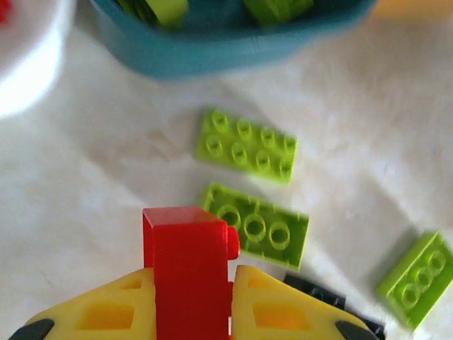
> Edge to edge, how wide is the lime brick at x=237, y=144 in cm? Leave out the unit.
3.0
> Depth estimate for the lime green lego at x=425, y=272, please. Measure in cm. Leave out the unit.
21.3
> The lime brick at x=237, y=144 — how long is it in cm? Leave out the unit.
6.3
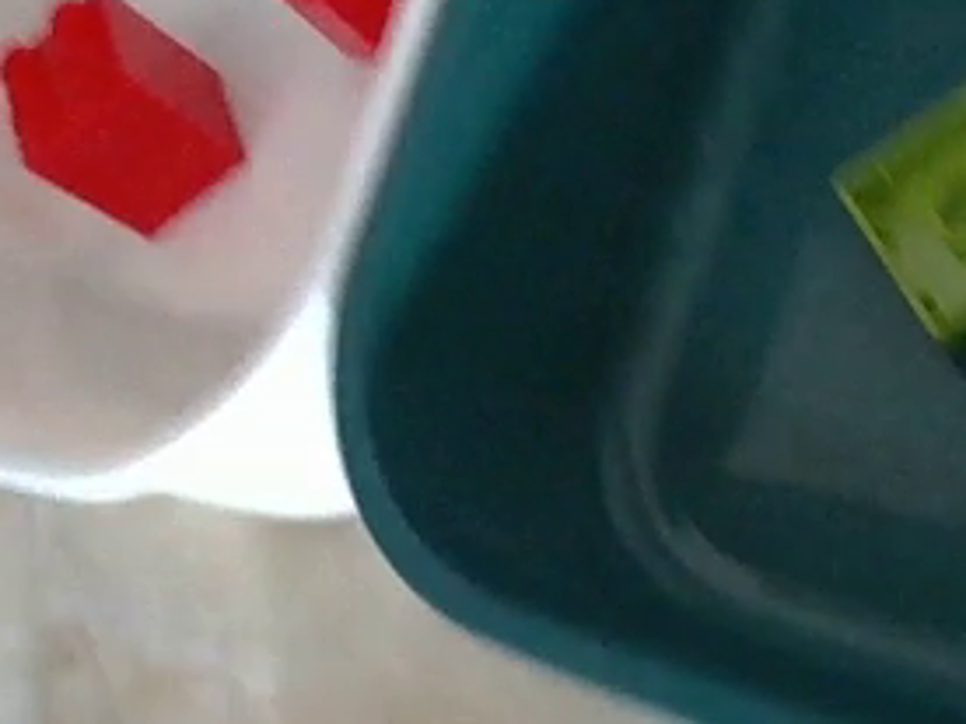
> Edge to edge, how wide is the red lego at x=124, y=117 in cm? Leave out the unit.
4.8
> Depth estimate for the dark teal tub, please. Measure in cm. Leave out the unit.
23.7
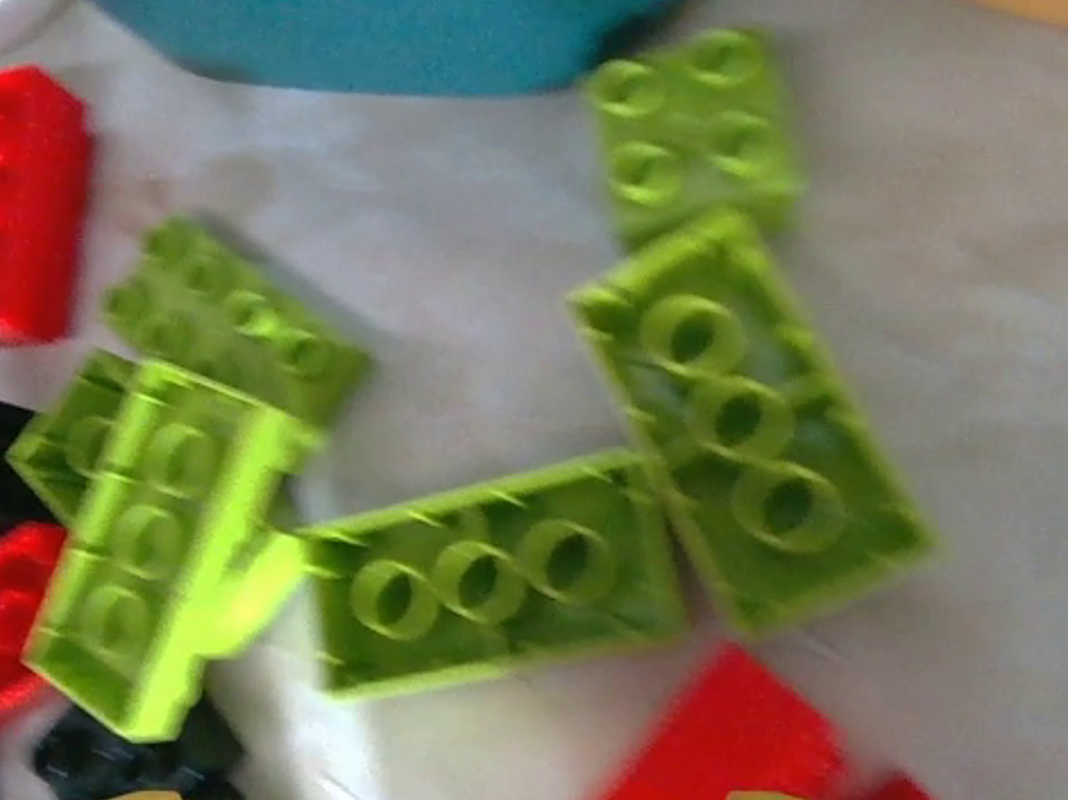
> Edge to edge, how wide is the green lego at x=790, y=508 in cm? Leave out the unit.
3.1
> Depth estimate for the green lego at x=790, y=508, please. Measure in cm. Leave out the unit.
13.9
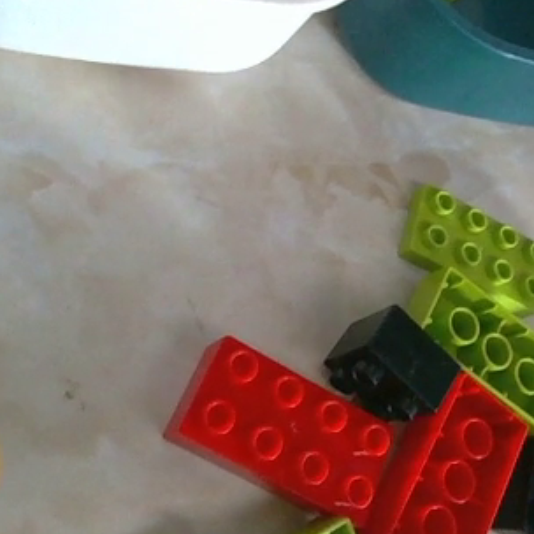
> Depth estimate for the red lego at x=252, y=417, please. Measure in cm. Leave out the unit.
20.0
